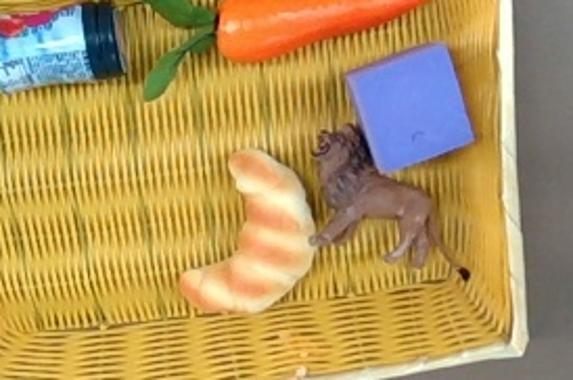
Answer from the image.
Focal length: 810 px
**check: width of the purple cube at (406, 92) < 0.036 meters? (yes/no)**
No

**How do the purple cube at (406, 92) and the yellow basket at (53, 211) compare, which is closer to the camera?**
The purple cube is closer.

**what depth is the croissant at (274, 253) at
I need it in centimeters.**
I'd estimate 52.6 centimeters.

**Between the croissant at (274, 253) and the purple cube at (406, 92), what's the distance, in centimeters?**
That's roughly 13.3 centimeters.

